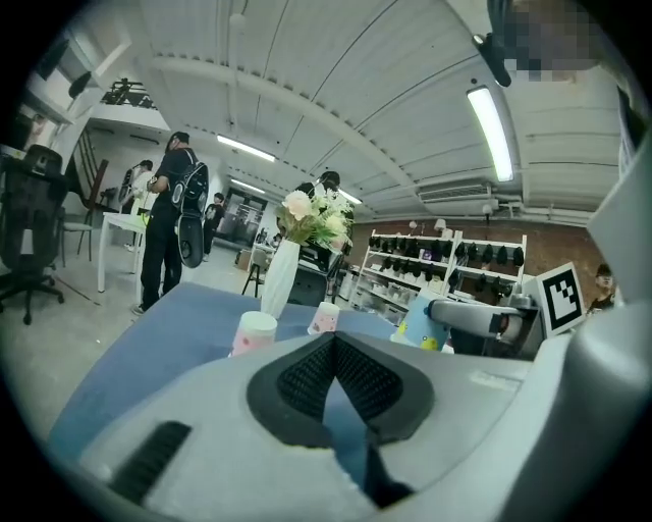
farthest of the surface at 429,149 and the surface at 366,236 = the surface at 366,236
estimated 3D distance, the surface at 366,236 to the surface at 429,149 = 3.2 m
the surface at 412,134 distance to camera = 1.6 m
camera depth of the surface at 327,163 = 3.0 m
